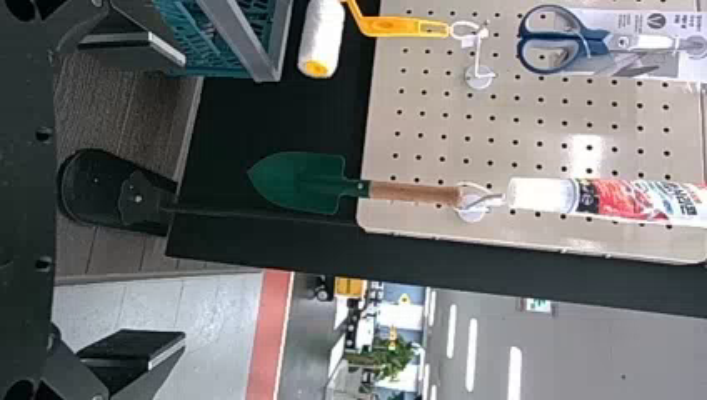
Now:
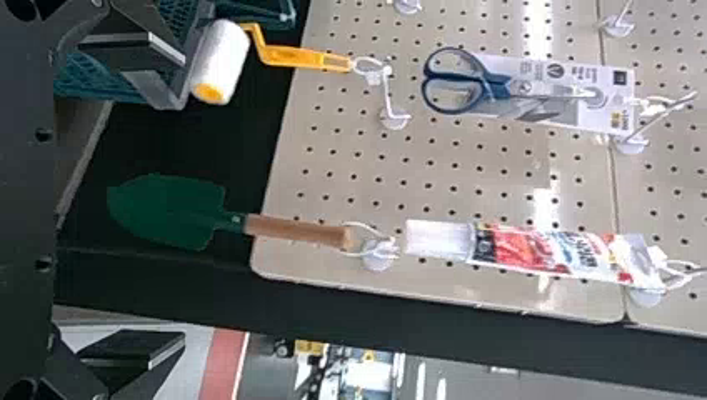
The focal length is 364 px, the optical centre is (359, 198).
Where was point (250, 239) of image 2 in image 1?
[355, 199]
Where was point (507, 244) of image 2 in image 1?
[608, 196]
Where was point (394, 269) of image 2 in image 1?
[486, 220]
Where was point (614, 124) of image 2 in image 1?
out of view
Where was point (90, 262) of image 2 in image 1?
[211, 223]
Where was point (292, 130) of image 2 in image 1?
[381, 95]
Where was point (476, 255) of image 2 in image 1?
[580, 208]
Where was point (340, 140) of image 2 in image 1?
[428, 102]
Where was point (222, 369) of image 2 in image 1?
[273, 312]
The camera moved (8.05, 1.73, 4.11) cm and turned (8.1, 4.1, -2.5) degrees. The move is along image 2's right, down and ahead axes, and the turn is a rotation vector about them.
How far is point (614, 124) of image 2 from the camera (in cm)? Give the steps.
In image 1: out of view, so can't triangulate
Estimated depth ≈ 35.0 cm
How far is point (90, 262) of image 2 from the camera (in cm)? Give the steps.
In image 1: (211, 223)
Lens distortion: small
With the camera's turn undone = (211, 223) rotated by (-8.1, -4.1, 2.5) degrees = (174, 270)
Shift in x = 174 - 90 = 84 px
Pixels from centre = 174 - 359 = -185 px
Depth = (focal length × move right - pixels from centre × move ahead) / shift = (364 × 8.05 - (-185) × 4.11) / 84 = (2930.2 - (-760.35)) / 84 = 3690.55 / 84 = 43.9 cm
